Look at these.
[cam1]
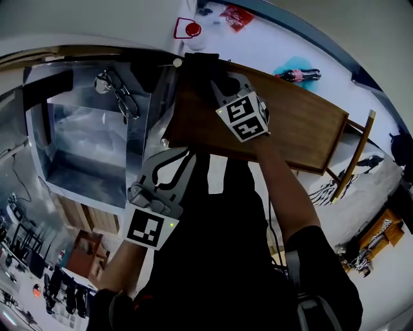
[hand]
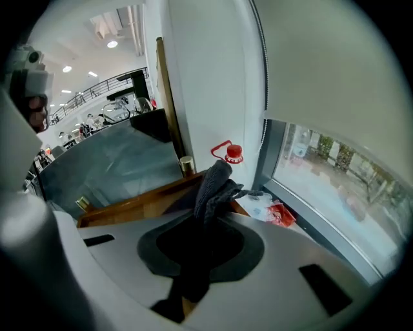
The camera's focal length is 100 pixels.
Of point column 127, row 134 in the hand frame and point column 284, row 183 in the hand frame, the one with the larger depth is point column 284, row 183 in the hand frame.
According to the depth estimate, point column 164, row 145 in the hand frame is 17.8 cm from the camera.
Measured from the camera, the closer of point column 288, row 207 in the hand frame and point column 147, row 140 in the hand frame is point column 147, row 140 in the hand frame.
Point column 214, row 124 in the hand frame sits 20.3 cm from the camera.
